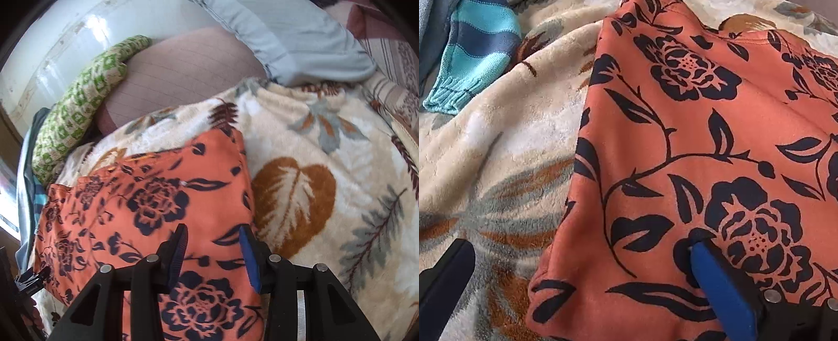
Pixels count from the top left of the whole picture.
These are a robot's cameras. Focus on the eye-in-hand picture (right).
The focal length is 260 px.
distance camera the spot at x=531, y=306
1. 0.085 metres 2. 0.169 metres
1. 0.085 metres
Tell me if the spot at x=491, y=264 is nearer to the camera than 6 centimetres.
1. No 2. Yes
1. No
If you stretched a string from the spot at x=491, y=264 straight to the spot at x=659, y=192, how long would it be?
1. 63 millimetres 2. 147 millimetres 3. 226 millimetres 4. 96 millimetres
4. 96 millimetres
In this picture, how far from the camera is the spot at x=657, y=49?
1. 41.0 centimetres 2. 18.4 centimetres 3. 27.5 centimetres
2. 18.4 centimetres
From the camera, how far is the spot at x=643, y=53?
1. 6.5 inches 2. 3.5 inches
1. 6.5 inches
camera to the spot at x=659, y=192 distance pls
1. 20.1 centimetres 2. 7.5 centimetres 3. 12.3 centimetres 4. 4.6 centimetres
3. 12.3 centimetres
